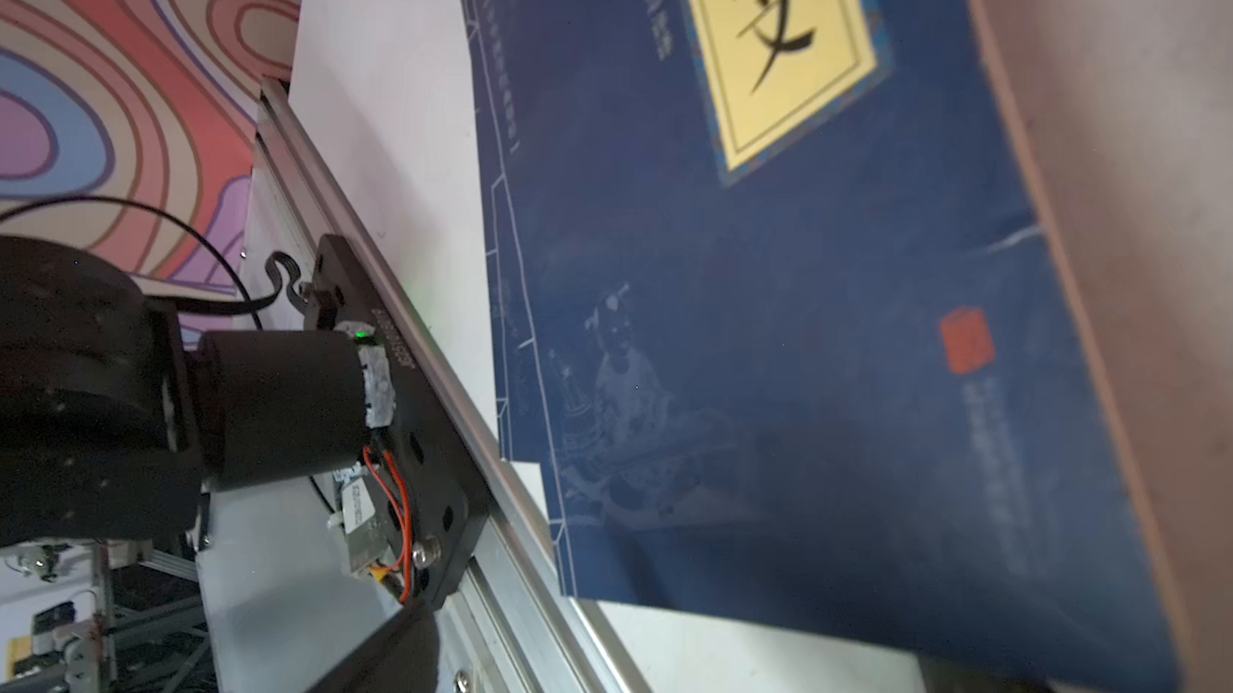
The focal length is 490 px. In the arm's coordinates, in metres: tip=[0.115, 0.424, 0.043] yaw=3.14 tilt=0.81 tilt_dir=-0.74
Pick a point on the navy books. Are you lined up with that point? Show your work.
Navy books: at (763, 359)
Going straight down, the gripper lands at: (711, 606)
Gap right in the image ≈ 0.014 m
Gap up in the image ≈ 0.048 m
Image right, in the arm's axes = (cos(yaw), sin(yaw)) = (cos(3.14), sin(3.14)) = (-1.000, 0.002)
Image up, in the arm's axes = (-sin(yaw), cos(yaw)) = (-0.002, -1.000)
Move = gap right · image right + gap up · image up = 0.014 · (-1.000, 0.002) + 0.048 · (-0.002, -1.000) = (-0.014, -0.048) m
New position = tip + move = (0.115, 0.424) + (-0.014, -0.048) = (0.101, 0.376) m
Distance to move = √((-0.014)² + (-0.048)²) = 0.050 m
Lined up (within 0.02 m)? 0.050 ≥ 0.02, so no
